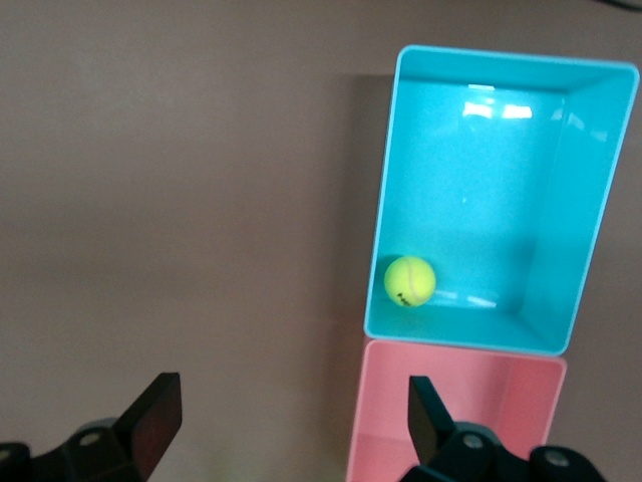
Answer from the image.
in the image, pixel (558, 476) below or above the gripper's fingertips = below
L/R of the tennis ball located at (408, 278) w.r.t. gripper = right
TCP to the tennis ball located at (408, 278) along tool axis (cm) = 31.8
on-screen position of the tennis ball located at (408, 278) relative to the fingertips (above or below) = above
